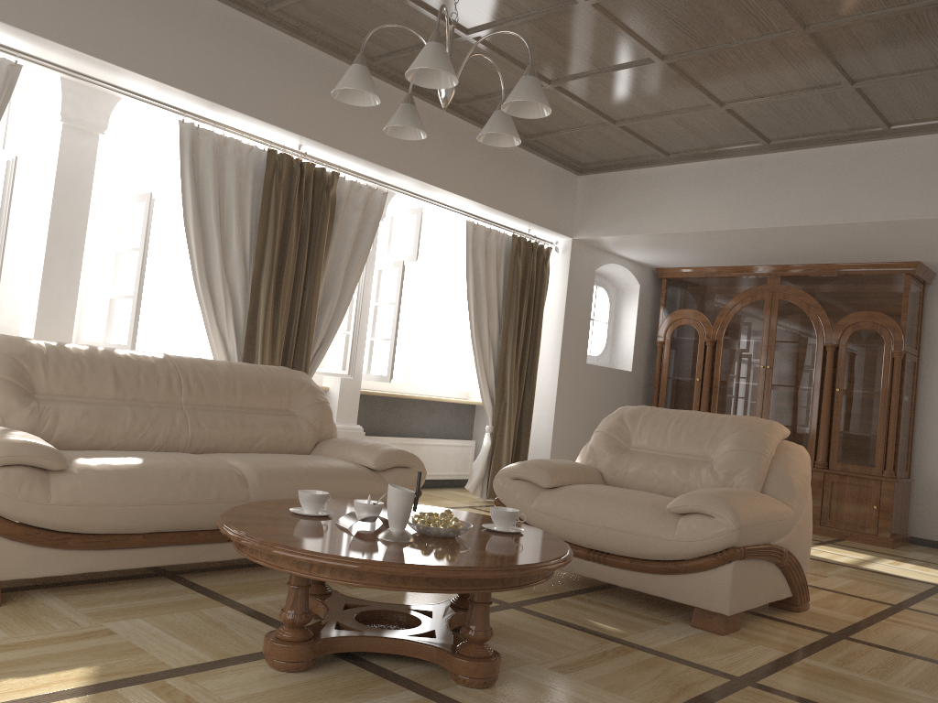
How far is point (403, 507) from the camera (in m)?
2.450
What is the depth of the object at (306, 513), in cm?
278.4
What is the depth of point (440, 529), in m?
2.635
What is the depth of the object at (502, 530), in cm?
286.9
